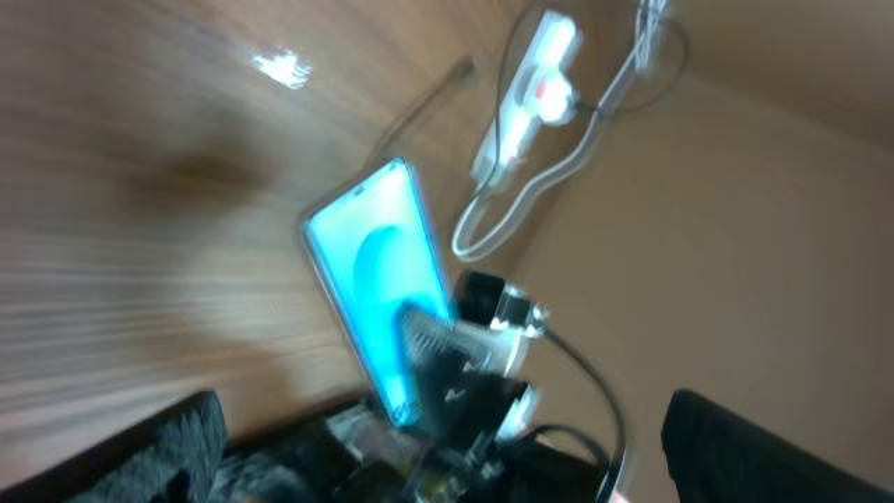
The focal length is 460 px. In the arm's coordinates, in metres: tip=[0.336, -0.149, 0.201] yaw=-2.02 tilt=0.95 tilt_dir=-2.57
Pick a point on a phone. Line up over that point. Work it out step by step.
Phone: pixel (368, 231)
Where the gripper would land: (39, 62)
Gap right in the picture ≈ 0.069 m
Gap up in the picture ≈ -0.086 m
Picture right, in the arm's axes = (cos(yaw), sin(yaw)) = (cos(-2.02), sin(-2.02)) = (-0.434, -0.901)
Picture up, in the arm's axes = (-sin(yaw), cos(yaw)) = (0.901, -0.434)
Move = gap right × picture right + gap up × picture up = 0.069 × (-0.434, -0.901) + (-0.086) × (0.901, -0.434) = (-0.107, -0.025) m
New position = tip + move = (0.336, -0.149) + (-0.107, -0.025) = (0.229, -0.174) m
Length of the move = √((-0.107)² + (-0.025)²) = 0.110 m
Lined up to begin with (within 0.02 m)? 0.110 ≥ 0.02, so no
